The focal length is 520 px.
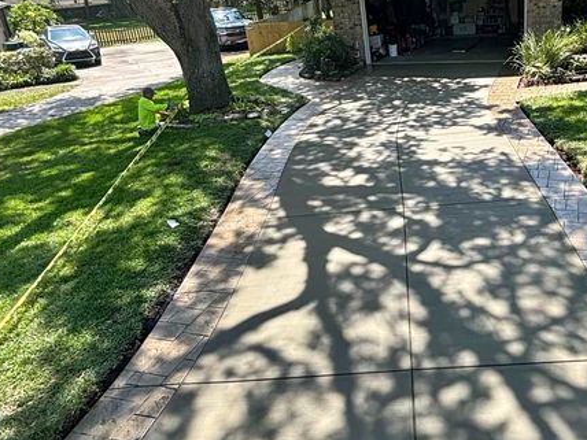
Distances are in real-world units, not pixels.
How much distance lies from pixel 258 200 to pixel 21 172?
464 centimetres

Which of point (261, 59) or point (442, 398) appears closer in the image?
point (442, 398)

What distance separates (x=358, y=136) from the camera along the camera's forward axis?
8.68 meters

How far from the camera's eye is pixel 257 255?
5.48 meters

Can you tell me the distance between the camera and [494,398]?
10.3ft

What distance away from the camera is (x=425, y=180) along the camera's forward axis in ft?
21.2

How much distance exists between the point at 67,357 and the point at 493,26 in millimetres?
19488

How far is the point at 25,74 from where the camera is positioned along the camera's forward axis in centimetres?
2008

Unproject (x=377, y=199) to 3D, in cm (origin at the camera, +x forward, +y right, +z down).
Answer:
(617, 105, -25)

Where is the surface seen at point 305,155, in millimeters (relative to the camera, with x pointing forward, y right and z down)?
(8112, 260, -1006)

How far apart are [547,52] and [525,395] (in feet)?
30.9

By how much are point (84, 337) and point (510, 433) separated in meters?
3.24

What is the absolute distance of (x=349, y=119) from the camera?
31.9ft

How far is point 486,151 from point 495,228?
242 cm

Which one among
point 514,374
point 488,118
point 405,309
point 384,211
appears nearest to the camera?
point 514,374

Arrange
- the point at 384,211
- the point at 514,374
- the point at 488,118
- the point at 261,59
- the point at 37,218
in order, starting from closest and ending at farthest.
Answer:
the point at 514,374, the point at 384,211, the point at 37,218, the point at 488,118, the point at 261,59

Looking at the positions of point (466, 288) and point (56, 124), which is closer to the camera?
point (466, 288)

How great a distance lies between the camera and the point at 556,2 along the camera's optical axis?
11.9 m

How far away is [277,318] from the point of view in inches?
174

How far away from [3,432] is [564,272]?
406cm

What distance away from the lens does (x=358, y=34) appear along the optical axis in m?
14.7

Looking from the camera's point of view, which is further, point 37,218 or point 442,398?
point 37,218

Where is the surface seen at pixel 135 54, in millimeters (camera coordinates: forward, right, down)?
(26658, -7010, -7975)
